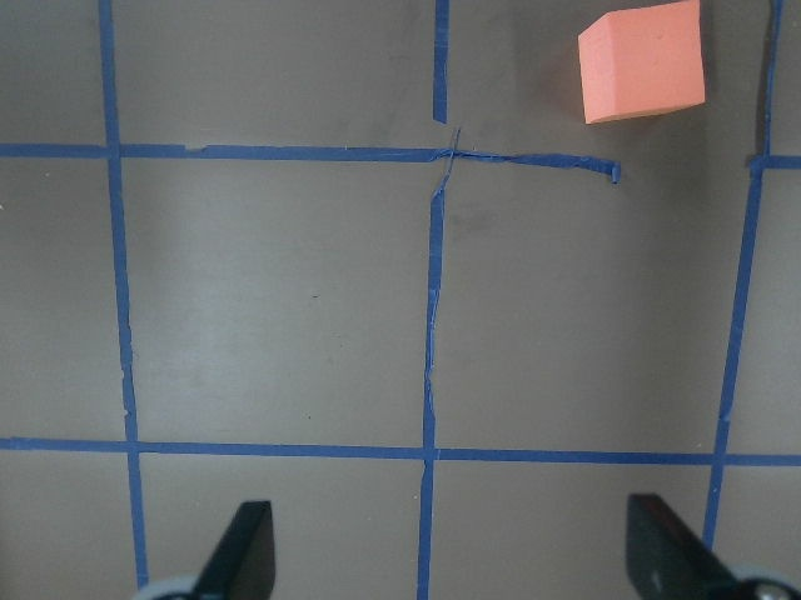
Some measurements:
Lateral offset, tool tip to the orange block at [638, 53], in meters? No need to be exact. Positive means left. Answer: -0.13
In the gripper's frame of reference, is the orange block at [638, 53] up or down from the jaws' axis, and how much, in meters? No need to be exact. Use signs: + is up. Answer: 0.19
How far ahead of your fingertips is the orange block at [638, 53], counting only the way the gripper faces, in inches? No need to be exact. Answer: 9
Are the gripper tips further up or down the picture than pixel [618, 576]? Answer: up
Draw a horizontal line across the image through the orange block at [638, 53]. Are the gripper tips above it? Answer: no
